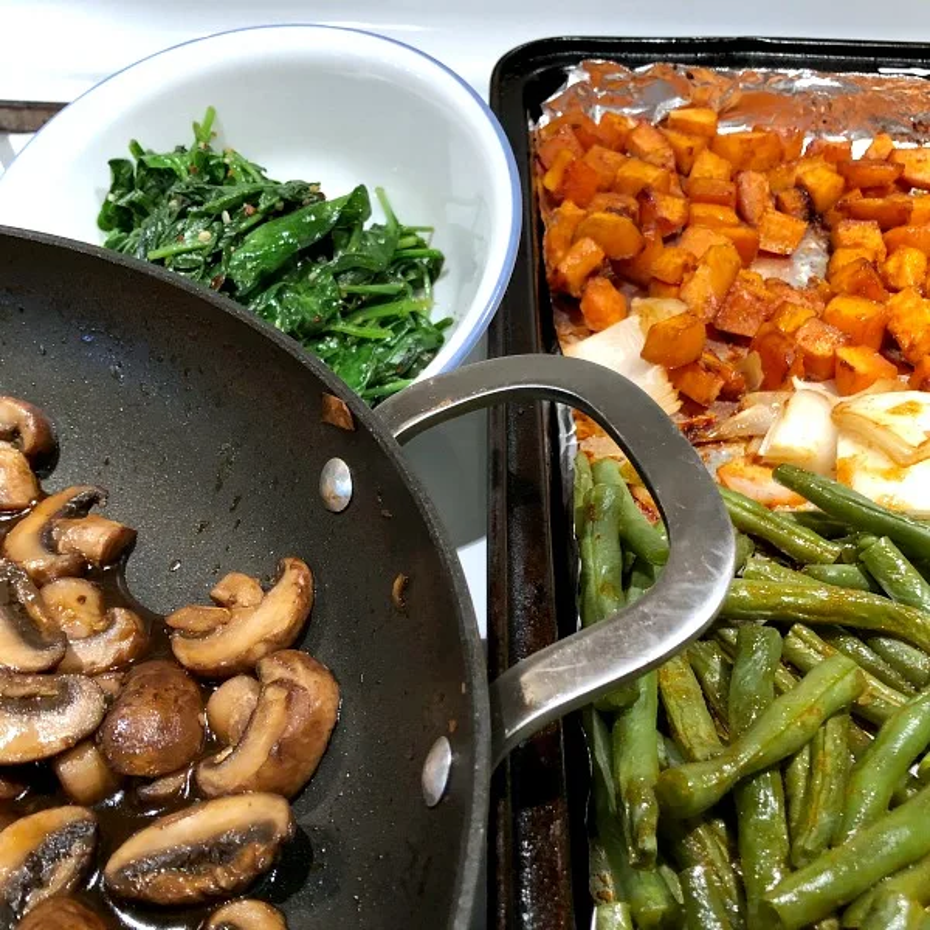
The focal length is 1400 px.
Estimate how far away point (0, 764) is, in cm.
28.4
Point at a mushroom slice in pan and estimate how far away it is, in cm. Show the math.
Location: (202, 851)
Opposite edges: (106, 885), (292, 817)
Size in pixels = sqrt((292 - 106)^2 + (885 - 817)^2) = 198 px
Physical size: about 3.9 cm
Distance from the camera = focal length * physical size / size in pixels = 1400 * 3.9 / 198 = 27.6 cm
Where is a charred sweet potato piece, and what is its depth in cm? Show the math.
Location: (675, 341)
Opposite edges: (642, 355), (706, 326)
Size in pixels = sqrt((706 - 642)^2 + (355 - 326)^2) = 70 px
Physical size: about 2.1 cm
Distance from the camera = focal length * physical size / size in pixels = 1400 * 2.1 / 70 = 42.0 cm
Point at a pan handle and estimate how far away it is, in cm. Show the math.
Location: (670, 492)
Opposite edges: (549, 355), (636, 675)
Size in pixels = sqrt((636 - 549)^2 + (675 - 355)^2) = 332 px
Physical size: about 6.6 cm
Distance from the camera = focal length * physical size / size in pixels = 1400 * 6.6 / 332 = 27.8 cm
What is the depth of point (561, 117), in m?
0.498
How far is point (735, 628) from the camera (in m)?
0.346
